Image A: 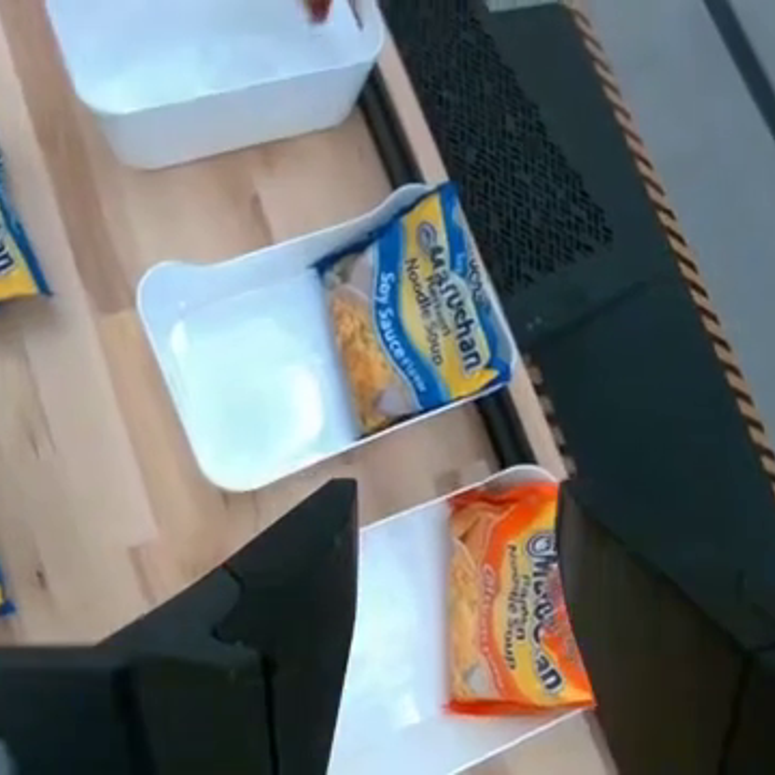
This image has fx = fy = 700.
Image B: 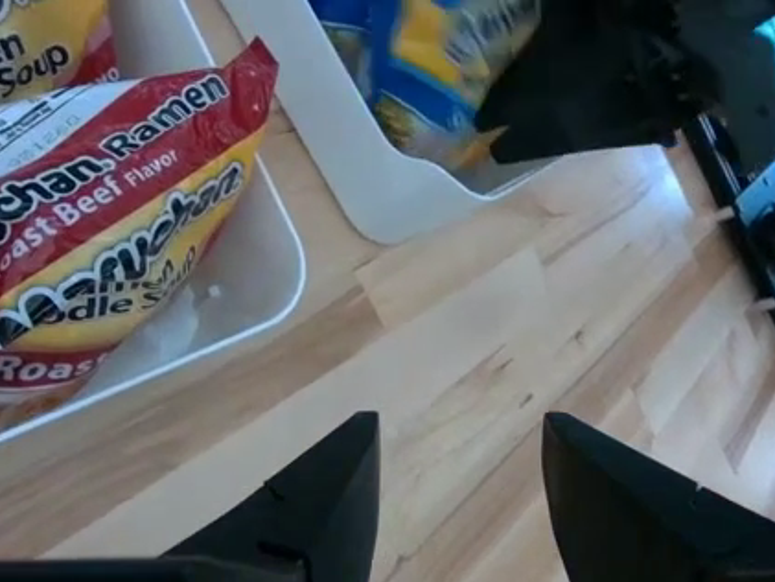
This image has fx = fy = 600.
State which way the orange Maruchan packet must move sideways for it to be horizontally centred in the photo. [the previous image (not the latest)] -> left
